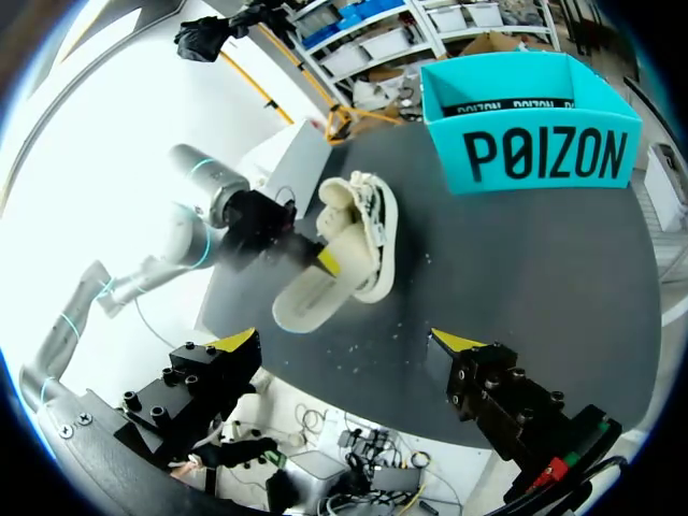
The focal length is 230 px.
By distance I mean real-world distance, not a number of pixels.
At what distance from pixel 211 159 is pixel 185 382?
0.365m

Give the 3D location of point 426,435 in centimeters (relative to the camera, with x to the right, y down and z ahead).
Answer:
(10.7, 24.0, 21.5)

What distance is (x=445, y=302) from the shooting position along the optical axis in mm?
295

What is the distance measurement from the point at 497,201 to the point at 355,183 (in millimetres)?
258

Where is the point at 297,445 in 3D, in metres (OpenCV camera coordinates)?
(-0.292, 1.154, 0.990)

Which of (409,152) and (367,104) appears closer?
(409,152)

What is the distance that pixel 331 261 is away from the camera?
30.7 cm

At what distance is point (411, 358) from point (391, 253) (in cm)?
16.7

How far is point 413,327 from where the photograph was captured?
1.002 ft

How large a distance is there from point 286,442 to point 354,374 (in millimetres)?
1283

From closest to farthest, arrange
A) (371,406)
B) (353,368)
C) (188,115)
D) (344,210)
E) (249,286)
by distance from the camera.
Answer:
(371,406), (353,368), (344,210), (249,286), (188,115)

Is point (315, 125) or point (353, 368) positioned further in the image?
point (315, 125)

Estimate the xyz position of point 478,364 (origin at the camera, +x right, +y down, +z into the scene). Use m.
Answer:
(0.045, 0.037, 0.060)

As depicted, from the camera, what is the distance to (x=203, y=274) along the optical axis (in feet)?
4.306

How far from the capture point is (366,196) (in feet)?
1.226

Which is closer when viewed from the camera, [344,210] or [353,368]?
[353,368]

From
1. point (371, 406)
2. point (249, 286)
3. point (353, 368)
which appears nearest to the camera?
point (371, 406)

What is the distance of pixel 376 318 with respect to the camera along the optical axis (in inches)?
13.54

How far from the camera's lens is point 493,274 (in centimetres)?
27.0

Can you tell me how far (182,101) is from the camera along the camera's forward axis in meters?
1.132

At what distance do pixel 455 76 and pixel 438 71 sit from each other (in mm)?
42

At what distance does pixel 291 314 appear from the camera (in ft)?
0.880

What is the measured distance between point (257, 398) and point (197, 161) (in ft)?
5.333
